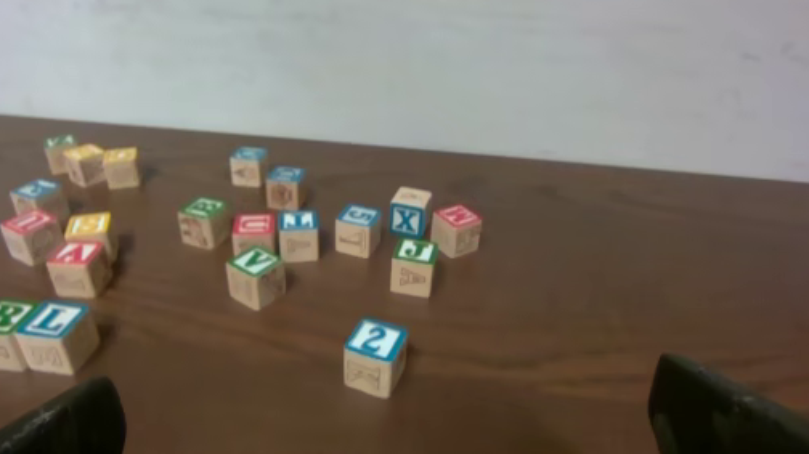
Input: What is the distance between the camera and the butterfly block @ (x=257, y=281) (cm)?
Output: 35.6 centimetres
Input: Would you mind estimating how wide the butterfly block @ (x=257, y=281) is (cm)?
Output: 4.6 centimetres
